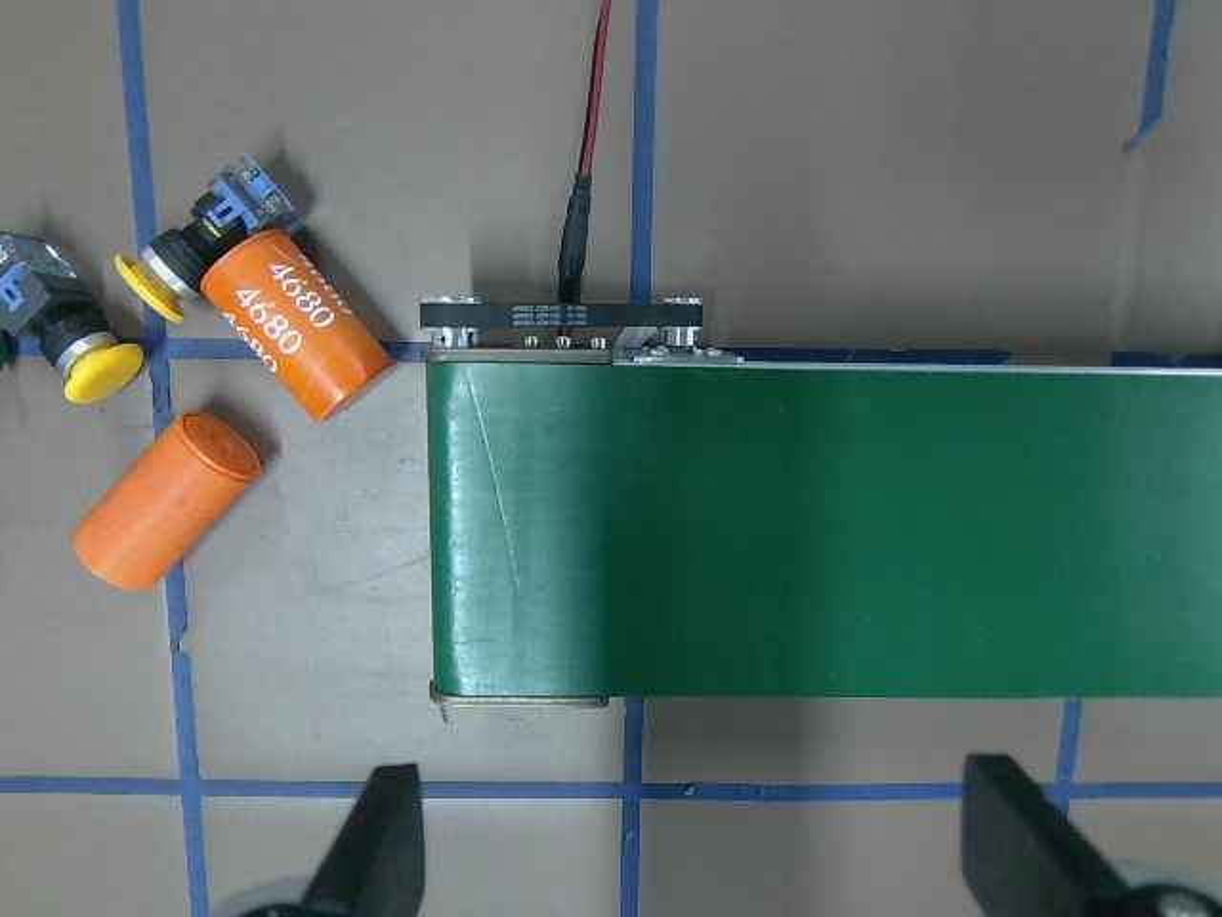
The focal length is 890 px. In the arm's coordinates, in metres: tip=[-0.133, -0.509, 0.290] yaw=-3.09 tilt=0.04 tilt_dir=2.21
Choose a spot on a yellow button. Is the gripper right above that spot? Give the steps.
Yellow button: at (104, 371)
Going straight down, the gripper lands at: (635, 517)
Offset right in the image: about -0.243 m
Offset up in the image: about 0.067 m
Image right, in the arm's axes = (cos(yaw), sin(yaw)) = (cos(-3.09), sin(-3.09)) = (-0.999, -0.052)
Image up, in the arm's axes = (-sin(yaw), cos(yaw)) = (0.052, -0.999)
Move = offset right * image right + offset up * image up = -0.243 * (-0.999, -0.052) + 0.067 * (0.052, -0.999) = (0.246, -0.054) m
Target = tip + move = (-0.133, -0.509) + (0.246, -0.054) = (0.113, -0.563) m
Distance to move = sqrt(0.246^2 + (-0.054)^2) = 0.252 m
Lined up (within 0.02 m)? 0.252 >= 0.02, so no
